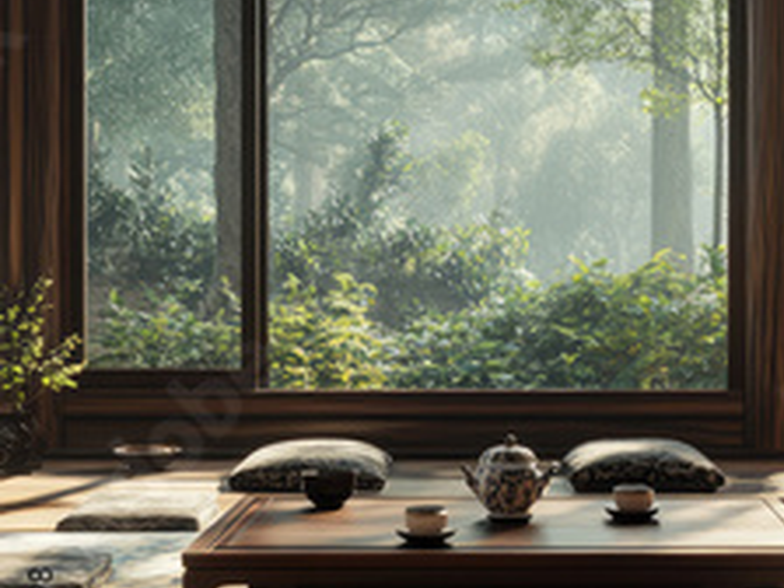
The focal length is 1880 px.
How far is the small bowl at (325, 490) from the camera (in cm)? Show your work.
Opposite edges: (303, 490), (354, 490)
Actual size ≈ 10.8 cm
Apparent size = 354 − 303 = 51 px
Depth = focal length × actual size / apparent size = 1880 × 10.8 / 51 = 398.1 cm
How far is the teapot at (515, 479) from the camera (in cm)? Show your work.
Opposite edges: (461, 467), (531, 510)
Actual size ≈ 16.5 cm
Apparent size = √((531 − 461)² + (510 − 467)²) = 82 px
Depth = focal length × actual size / apparent size = 1880 × 16.5 / 82 = 378.3 cm
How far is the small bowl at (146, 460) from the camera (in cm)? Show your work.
Opposite edges: (112, 453), (182, 453)
Actual size ≈ 20.2 cm
Apparent size = 182 − 112 = 70 px
Depth = focal length × actual size / apparent size = 1880 × 20.2 / 70 = 542.5 cm
